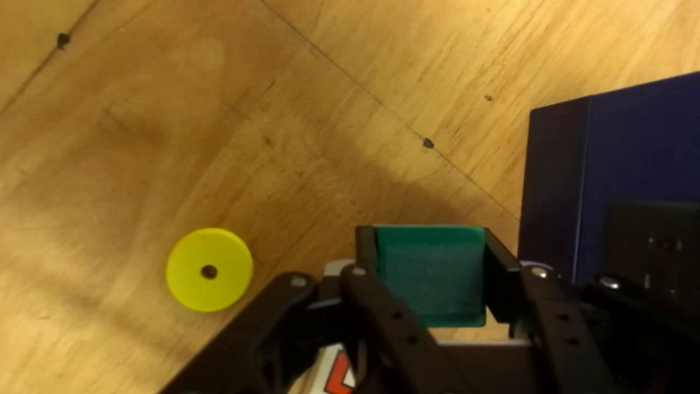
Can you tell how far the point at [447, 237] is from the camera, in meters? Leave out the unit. 0.150
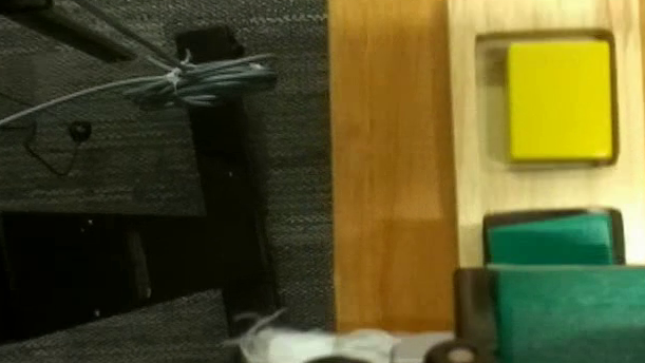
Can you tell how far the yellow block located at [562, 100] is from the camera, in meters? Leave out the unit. 0.204
